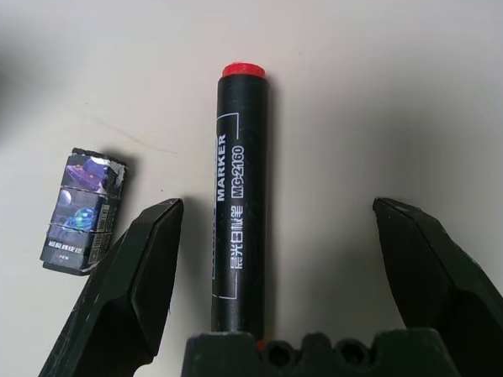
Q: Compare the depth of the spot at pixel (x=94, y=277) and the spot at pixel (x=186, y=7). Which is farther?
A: The spot at pixel (x=186, y=7).
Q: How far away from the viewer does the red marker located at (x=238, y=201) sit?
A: 114 mm.
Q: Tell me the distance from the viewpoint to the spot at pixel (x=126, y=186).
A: 130 mm.
